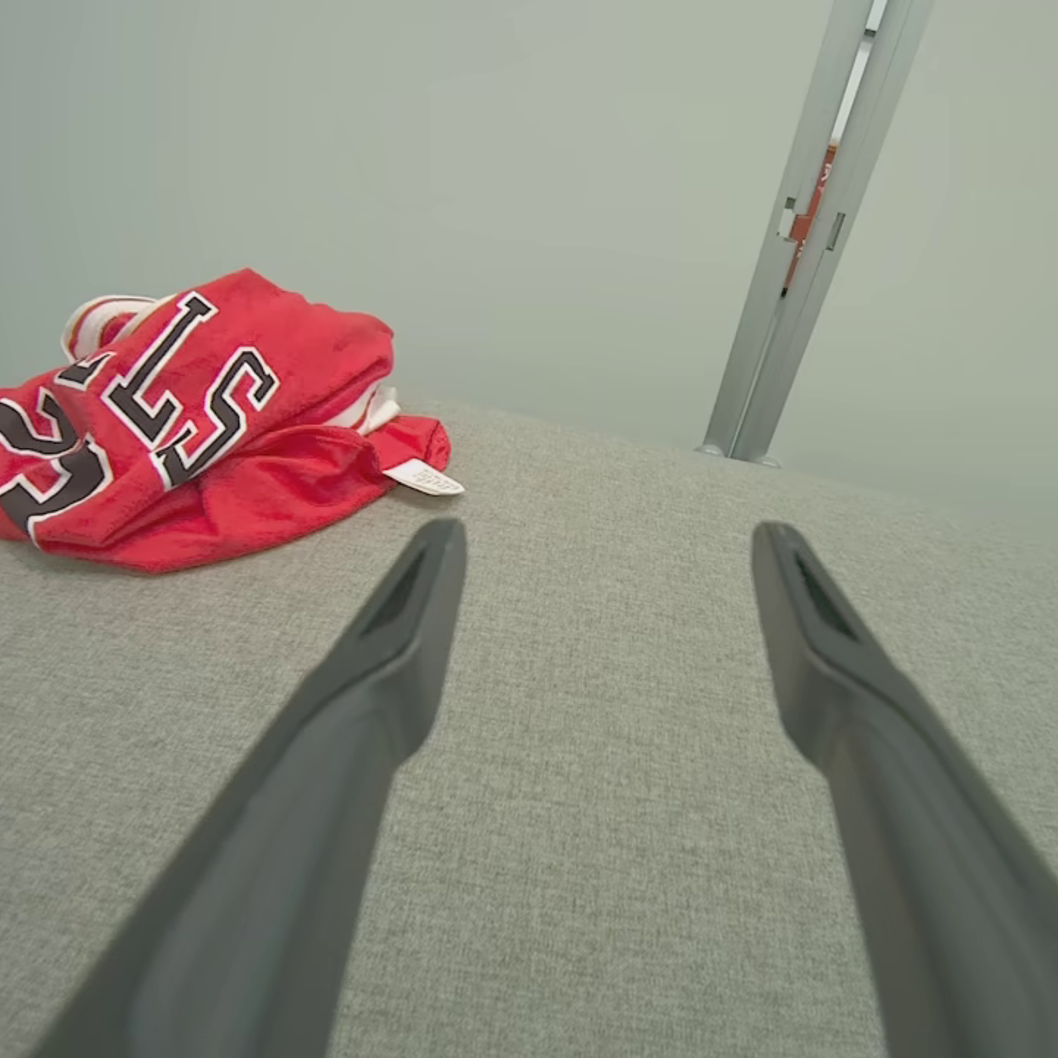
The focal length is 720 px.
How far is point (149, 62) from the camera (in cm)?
64.5
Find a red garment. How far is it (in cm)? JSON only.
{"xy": [165, 460], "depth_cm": 27.5}
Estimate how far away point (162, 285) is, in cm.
75.0
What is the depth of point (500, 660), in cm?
26.7
